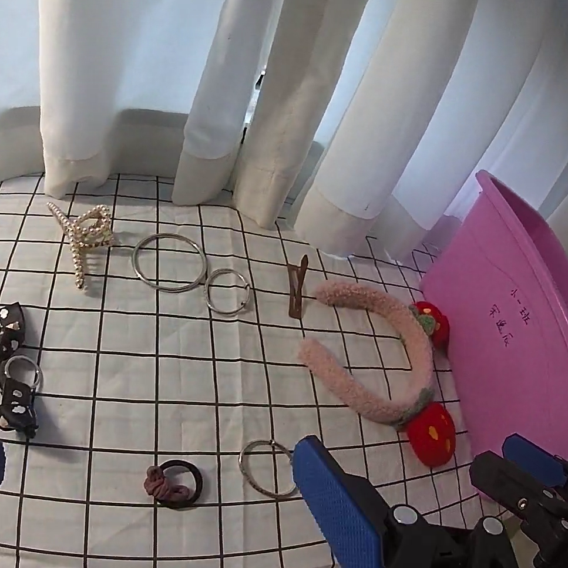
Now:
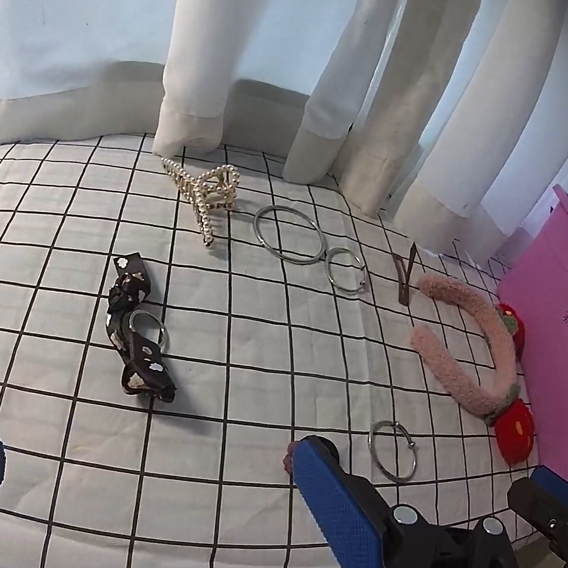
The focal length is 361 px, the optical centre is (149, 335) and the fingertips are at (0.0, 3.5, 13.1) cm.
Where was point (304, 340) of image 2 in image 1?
[172, 369]
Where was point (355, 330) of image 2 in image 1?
[230, 353]
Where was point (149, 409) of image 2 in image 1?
[26, 442]
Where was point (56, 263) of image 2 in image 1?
out of view
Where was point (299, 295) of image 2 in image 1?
[171, 324]
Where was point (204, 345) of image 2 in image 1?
[73, 382]
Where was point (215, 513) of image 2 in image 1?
[84, 528]
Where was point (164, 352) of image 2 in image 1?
[38, 392]
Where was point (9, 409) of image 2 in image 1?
out of view
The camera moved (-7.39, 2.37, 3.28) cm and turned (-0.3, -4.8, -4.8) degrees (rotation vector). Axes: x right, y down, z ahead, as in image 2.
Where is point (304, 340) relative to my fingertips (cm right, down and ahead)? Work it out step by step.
In image 1: (172, 369)
Lens distortion: too large to triangulate
Depth by eye: about 24.6 cm
Right of the camera: about 11.3 cm
Down from the camera: about 0.3 cm
Offset = (right, down, depth) - fingertips = (11.3, 0.3, 24.6) - (0.0, 3.5, 13.1) = (11.3, -3.2, 11.5) cm
If I closed now, would that point be between the fingertips? no
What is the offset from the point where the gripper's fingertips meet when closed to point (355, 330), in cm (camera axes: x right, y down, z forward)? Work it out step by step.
In image 1: (230, 353)
Lens distortion: too large to triangulate
Depth by eye: about 25.5 cm
Right of the camera: about 16.5 cm
Down from the camera: about -0.4 cm
Offset = (right, down, depth) - fingertips = (16.5, -0.4, 25.5) - (0.0, 3.5, 13.1) = (16.5, -3.9, 12.4) cm
If I closed now, would that point be between the fingertips? no
